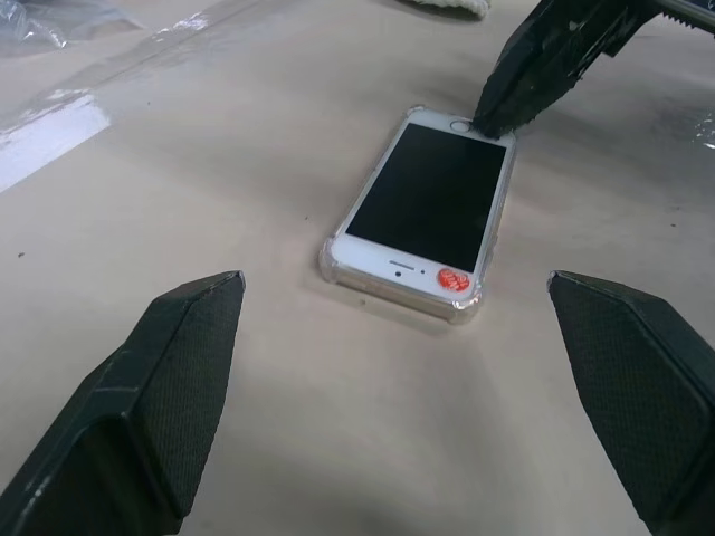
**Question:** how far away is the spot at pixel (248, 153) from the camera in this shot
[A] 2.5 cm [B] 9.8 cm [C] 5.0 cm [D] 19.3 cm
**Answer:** [D]

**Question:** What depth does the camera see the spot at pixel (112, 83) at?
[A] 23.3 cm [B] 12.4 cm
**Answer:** [A]

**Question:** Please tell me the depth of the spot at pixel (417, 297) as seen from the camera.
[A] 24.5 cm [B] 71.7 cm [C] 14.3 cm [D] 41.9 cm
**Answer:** [C]

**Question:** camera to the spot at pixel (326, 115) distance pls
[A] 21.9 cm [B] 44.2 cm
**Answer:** [A]

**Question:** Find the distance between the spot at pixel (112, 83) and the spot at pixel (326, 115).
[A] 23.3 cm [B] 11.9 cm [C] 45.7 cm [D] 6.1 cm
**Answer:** [B]

